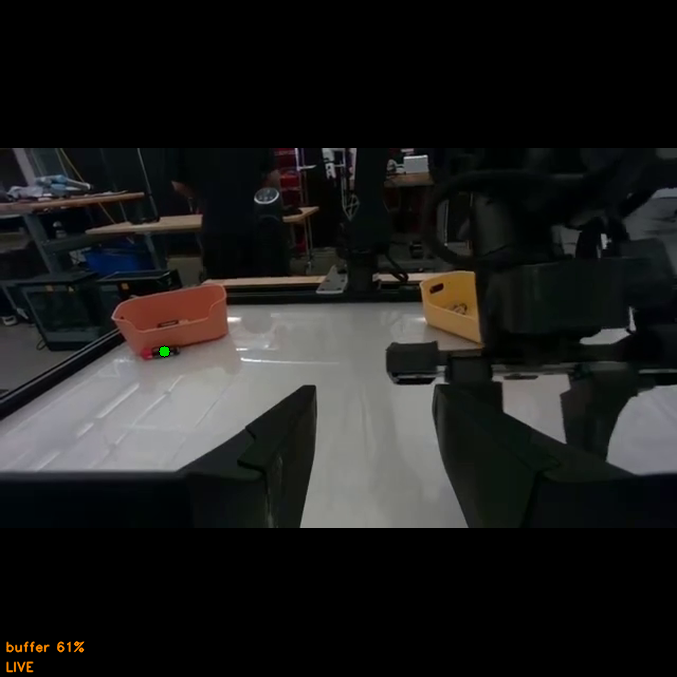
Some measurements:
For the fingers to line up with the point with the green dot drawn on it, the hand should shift 25.8 cm to the left.
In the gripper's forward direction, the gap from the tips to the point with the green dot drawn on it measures 34.5 cm.
